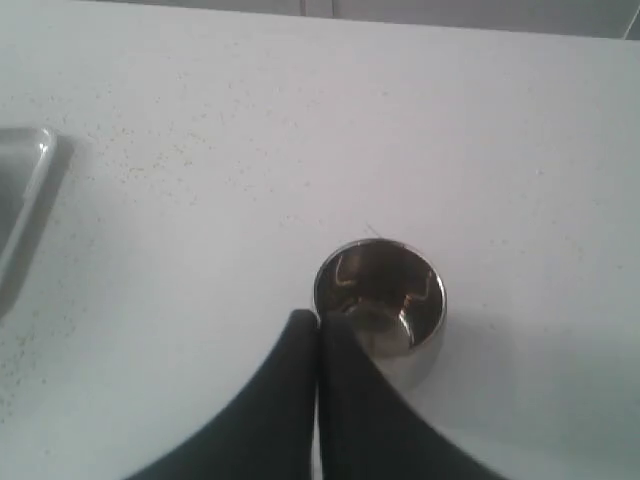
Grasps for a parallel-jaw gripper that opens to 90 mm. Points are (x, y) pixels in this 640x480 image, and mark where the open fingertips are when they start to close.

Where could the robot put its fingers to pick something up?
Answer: [[302, 308], [453, 333]]

